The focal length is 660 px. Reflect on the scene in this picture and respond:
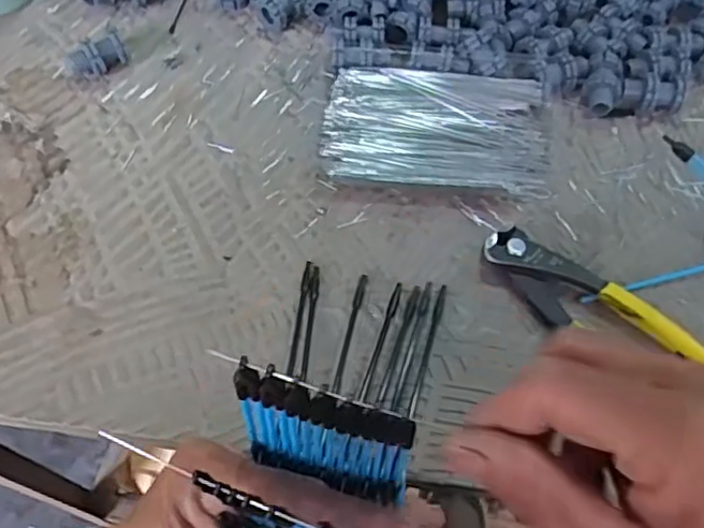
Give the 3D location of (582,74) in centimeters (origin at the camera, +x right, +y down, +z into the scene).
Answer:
(14.4, -11.8, 41.4)

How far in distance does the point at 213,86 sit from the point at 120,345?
182mm

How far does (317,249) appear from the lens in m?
0.37

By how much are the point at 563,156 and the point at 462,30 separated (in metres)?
0.10

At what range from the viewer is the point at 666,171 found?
39.9 cm

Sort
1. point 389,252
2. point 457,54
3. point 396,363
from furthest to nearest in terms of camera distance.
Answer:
point 457,54 > point 389,252 > point 396,363

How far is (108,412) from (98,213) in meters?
0.12

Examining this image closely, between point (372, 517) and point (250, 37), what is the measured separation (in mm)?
338

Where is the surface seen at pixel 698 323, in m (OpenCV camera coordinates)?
(0.183, 0.031, 0.351)

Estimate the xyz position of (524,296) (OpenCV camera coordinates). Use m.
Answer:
(0.092, 0.017, 0.354)

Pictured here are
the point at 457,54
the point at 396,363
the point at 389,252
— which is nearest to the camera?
the point at 396,363

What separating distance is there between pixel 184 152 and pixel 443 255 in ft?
0.55

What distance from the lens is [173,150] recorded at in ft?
1.32

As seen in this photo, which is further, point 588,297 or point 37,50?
point 37,50

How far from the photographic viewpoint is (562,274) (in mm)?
351

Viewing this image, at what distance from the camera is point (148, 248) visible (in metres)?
0.37

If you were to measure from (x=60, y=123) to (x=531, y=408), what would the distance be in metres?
0.35

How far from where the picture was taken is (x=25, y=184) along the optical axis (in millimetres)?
386

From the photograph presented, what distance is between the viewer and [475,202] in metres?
0.39

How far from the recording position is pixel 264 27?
454mm

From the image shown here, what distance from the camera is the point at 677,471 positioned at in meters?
0.15

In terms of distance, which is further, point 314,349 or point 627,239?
point 627,239
